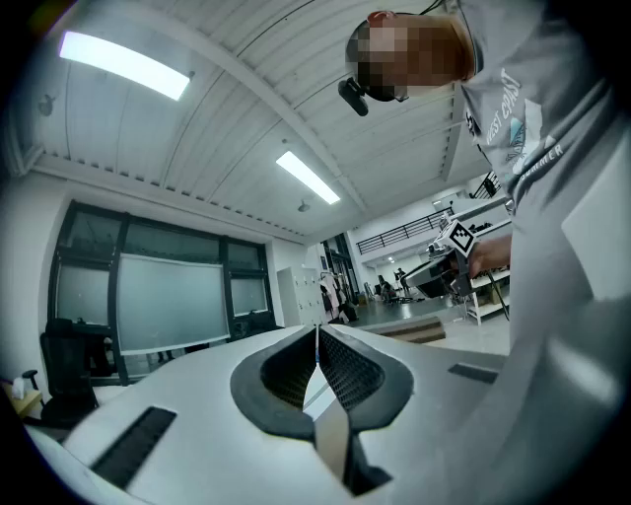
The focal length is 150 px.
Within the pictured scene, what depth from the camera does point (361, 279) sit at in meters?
5.301

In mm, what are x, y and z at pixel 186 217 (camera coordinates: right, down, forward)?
(-1965, -527, 1799)

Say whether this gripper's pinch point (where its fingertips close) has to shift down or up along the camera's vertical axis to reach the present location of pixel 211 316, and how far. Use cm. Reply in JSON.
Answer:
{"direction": "down", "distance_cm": 96.2}

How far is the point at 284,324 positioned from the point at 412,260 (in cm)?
511.5

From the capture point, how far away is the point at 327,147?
65.87 inches

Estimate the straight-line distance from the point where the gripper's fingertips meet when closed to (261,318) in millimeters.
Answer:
1323

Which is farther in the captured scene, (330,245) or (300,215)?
(330,245)

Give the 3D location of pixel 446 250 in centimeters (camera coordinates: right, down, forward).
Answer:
(28.7, -0.5, 27.2)

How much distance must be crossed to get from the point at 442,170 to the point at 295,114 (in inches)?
119.83

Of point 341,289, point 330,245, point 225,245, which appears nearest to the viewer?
point 225,245

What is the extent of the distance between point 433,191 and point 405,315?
9.168 feet

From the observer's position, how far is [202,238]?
2.267 m

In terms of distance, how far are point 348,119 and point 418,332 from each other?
10.848ft

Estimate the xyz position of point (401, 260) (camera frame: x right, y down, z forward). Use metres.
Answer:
(3.305, 0.335, 5.376)

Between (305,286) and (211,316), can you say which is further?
(305,286)

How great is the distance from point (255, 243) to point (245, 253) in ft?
1.219

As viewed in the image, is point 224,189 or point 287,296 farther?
point 287,296

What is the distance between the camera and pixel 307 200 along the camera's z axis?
2.366 meters

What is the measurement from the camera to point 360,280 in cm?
526.6

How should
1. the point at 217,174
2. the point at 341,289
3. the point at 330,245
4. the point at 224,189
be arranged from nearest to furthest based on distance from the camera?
the point at 217,174 < the point at 224,189 < the point at 341,289 < the point at 330,245

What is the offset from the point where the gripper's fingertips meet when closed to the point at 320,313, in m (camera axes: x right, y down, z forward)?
(0.072, 1.276, 3.004)

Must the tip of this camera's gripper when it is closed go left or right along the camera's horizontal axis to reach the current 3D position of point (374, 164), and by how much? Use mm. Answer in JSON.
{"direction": "right", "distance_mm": 886}

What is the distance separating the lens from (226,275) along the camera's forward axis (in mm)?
2356

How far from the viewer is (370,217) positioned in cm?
334.1

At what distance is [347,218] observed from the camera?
3.632m

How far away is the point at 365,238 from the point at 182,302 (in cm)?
551.7

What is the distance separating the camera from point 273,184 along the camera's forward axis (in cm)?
212.6
